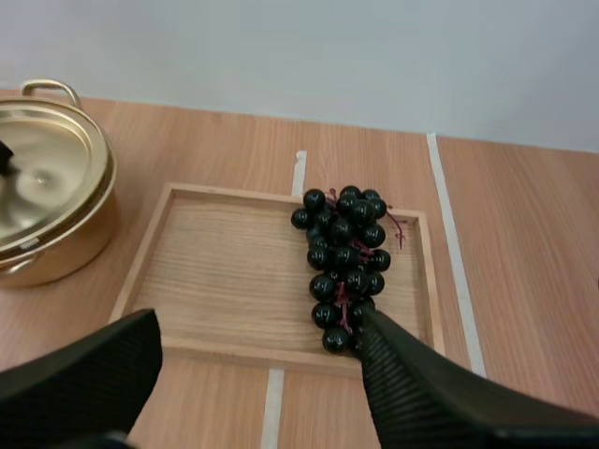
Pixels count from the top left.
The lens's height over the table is 301 mm.
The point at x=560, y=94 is 75 mm above the table.
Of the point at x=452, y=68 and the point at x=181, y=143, the point at x=181, y=143 is lower.
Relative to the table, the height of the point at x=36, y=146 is 75 mm.
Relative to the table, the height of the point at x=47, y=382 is 226 mm.
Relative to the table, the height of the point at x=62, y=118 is 78 mm.
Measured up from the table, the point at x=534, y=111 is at 51 mm.
